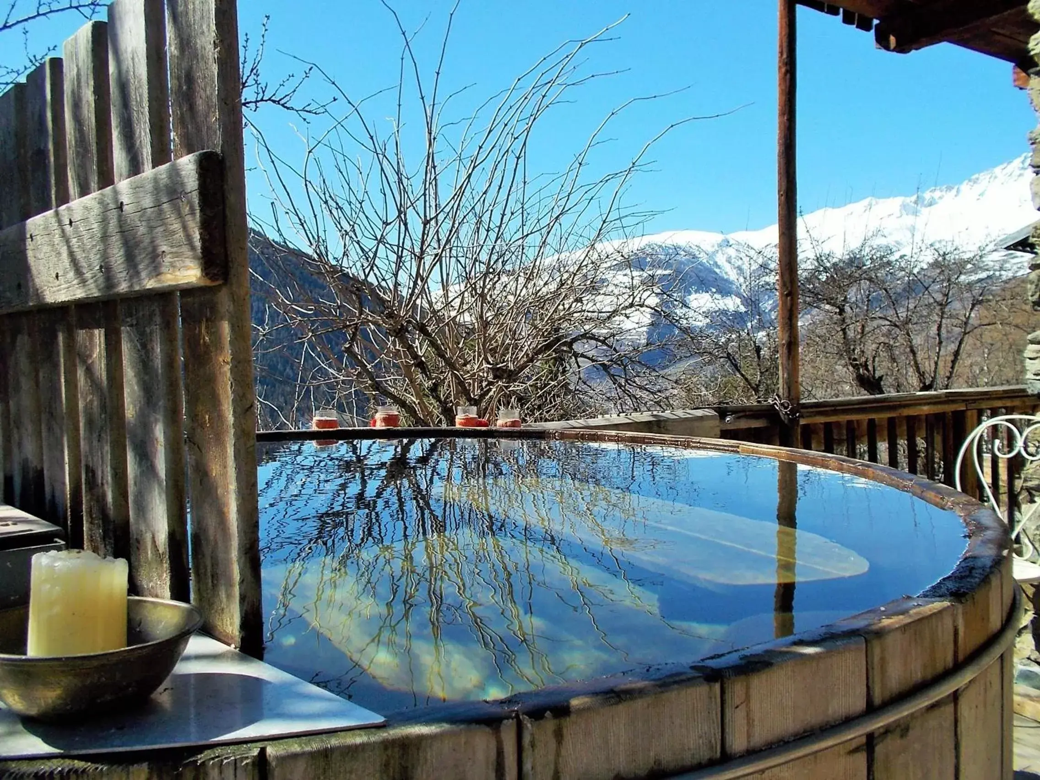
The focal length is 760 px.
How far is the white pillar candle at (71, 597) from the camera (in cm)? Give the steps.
Edge pixels: (76, 550), (76, 656)
Actual size ≈ 10.8 cm
Size in pixels = 656 − 550 = 106 px
Depth = focal length × actual size / size in pixels = 760 × 10.8 / 106 = 77.4 cm
